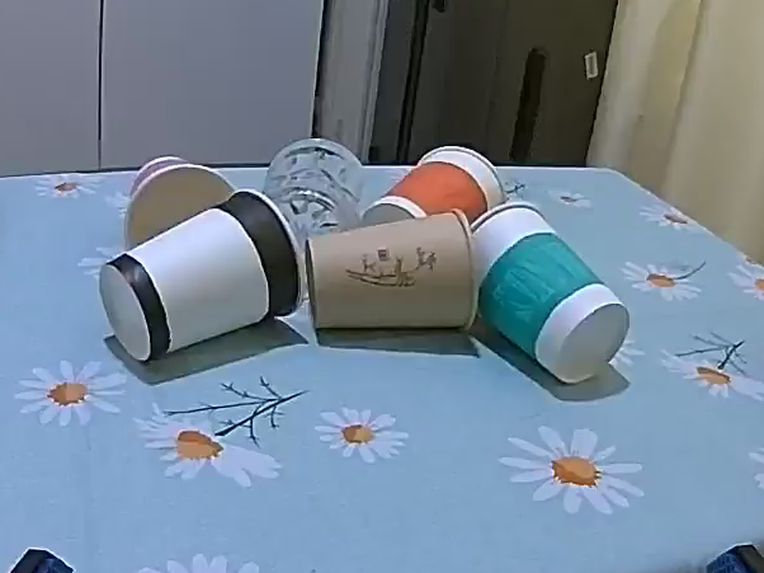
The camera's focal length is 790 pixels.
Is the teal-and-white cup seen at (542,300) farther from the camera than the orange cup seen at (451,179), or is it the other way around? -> the orange cup
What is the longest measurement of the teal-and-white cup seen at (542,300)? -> around 0.106m
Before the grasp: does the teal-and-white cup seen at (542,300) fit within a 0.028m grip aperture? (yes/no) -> no
